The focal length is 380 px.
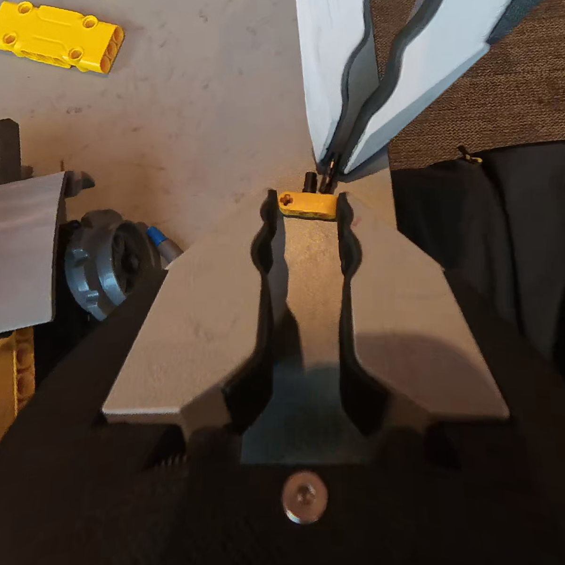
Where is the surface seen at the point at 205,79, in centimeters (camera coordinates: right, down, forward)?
(-3.4, -9.2, 16.2)

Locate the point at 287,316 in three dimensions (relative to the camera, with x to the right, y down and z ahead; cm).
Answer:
(0.3, 1.1, 14.9)

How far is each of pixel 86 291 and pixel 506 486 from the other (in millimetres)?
113

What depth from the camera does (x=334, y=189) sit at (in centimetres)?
15.1

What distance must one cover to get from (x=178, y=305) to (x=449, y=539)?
6.3 cm

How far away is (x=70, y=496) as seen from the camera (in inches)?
2.37

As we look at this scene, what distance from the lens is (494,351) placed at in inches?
2.90

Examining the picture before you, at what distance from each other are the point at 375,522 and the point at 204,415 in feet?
0.104

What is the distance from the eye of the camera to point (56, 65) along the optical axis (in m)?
0.170

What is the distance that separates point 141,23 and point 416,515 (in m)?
0.208

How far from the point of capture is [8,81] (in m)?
0.172

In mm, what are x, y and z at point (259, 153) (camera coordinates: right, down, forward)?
(-9, -56, 156)

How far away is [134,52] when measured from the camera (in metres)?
0.167

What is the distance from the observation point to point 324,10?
0.103m

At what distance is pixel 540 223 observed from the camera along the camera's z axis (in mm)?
232

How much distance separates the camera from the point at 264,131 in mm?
157
